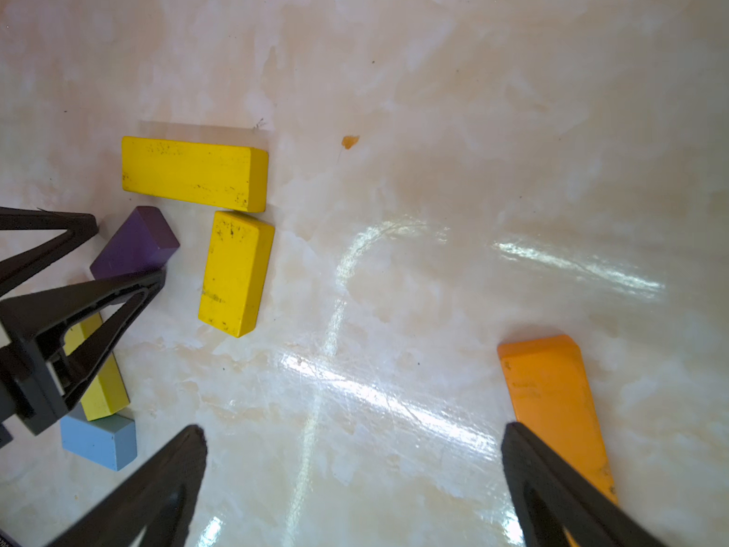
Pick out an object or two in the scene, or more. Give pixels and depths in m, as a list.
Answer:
- orange block (550, 397): 0.129 m

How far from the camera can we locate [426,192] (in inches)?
5.82

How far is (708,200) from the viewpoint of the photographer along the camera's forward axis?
0.122 m

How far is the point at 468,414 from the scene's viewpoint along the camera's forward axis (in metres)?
0.156

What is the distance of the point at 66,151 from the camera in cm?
21.0

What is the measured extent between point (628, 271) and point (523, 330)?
0.146 feet

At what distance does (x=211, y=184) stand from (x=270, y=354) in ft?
0.309

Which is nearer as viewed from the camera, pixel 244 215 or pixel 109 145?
pixel 244 215

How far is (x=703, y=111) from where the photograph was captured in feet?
0.391

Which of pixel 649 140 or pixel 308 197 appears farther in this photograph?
pixel 308 197

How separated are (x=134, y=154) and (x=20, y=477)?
0.330 metres

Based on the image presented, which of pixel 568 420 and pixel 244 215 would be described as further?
pixel 244 215

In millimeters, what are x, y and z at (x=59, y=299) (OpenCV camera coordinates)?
(-149, 12, 145)

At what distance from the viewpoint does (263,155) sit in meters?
0.163

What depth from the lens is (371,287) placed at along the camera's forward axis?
16.1 cm

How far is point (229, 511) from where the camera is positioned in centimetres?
20.8

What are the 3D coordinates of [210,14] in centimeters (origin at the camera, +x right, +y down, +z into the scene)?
(-8.6, -13.4, 16.7)

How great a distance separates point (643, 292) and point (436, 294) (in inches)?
3.11
